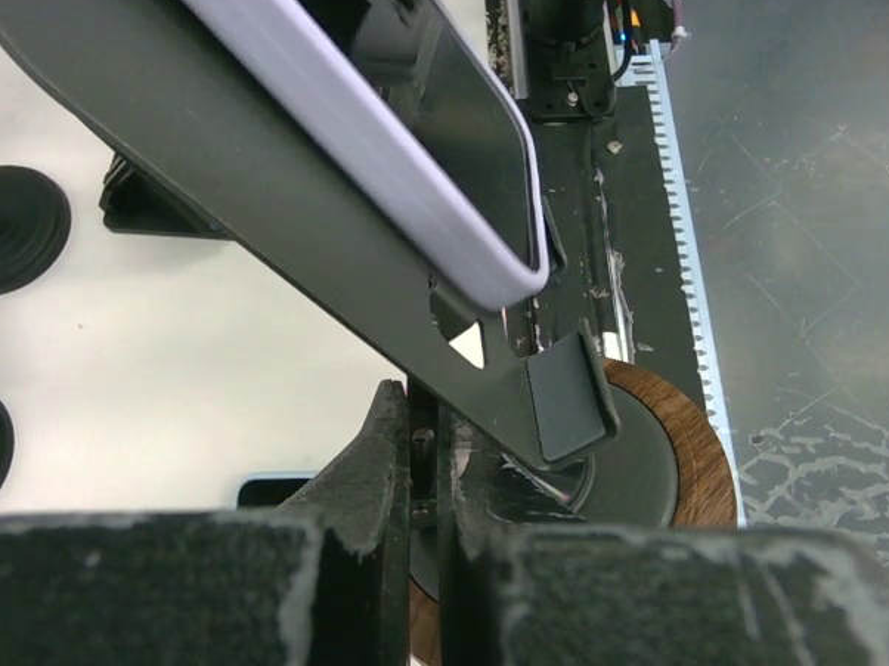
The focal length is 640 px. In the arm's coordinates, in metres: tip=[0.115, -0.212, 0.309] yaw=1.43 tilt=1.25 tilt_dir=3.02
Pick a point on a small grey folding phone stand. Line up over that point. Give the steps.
Small grey folding phone stand: pixel (183, 81)
Going straight down, the gripper lands at: (427, 393)
Error right in the image ≈ -0.024 m
Error up in the image ≈ 0.020 m
Image right, in the arm's axes = (cos(yaw), sin(yaw)) = (cos(1.43), sin(1.43)) = (0.140, 0.990)
Image up, in the arm's axes = (-sin(yaw), cos(yaw)) = (-0.990, 0.140)
Move = error right * image right + error up * image up = -0.024 * (0.140, 0.990) + 0.020 * (-0.990, 0.140) = (-0.023, -0.021) m
Target = tip + move = (0.115, -0.212) + (-0.023, -0.021) = (0.092, -0.233) m
Length of the move = sqrt((-0.023)^2 + (-0.021)^2) = 0.031 m
Lined up already (within 0.02 m)? 0.031 >= 0.02, so no
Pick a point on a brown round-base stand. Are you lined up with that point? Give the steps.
Brown round-base stand: pixel (705, 510)
Going straight down, the gripper lands at: (427, 393)
Error right in the image ≈ 0.060 m
Error up in the image ≈ -0.028 m
Image right, in the arm's axes = (cos(yaw), sin(yaw)) = (cos(1.43), sin(1.43)) = (0.140, 0.990)
Image up, in the arm's axes = (-sin(yaw), cos(yaw)) = (-0.990, 0.140)
Move = error right * image right + error up * image up = 0.060 * (0.140, 0.990) + (-0.028) * (-0.990, 0.140) = (0.036, 0.055) m
Target = tip + move = (0.115, -0.212) + (0.036, 0.055) = (0.151, -0.157) m
Length of the move = sqrt(0.036^2 + 0.055^2) = 0.066 m
Lined up (within 0.02 m)? 0.066 >= 0.02, so no
